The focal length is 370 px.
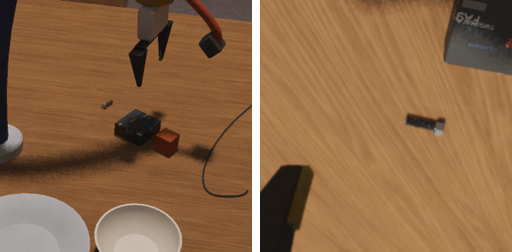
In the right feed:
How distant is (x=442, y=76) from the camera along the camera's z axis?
221mm

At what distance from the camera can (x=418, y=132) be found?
25.8cm

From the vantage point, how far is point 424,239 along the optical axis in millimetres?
370

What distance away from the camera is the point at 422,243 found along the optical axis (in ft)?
1.240
